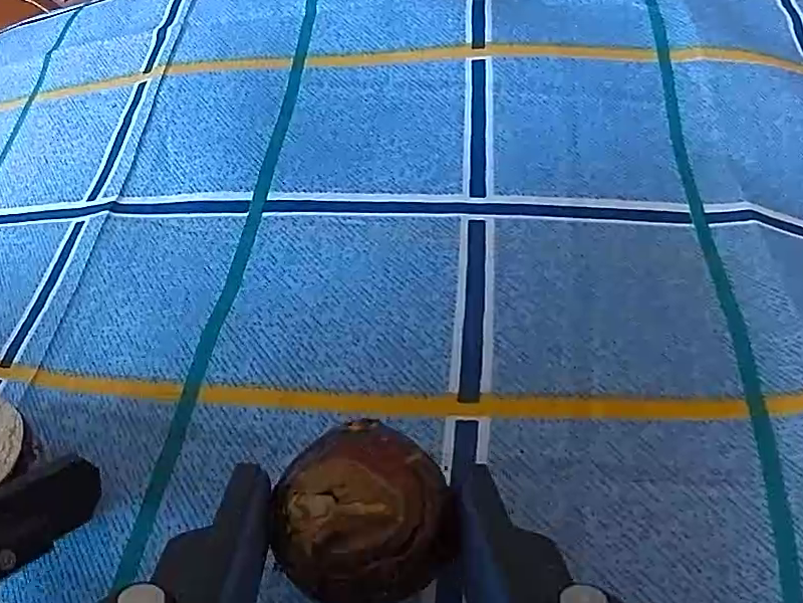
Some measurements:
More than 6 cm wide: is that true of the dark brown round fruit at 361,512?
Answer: No.
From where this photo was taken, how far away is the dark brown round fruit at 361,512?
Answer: 107 mm.
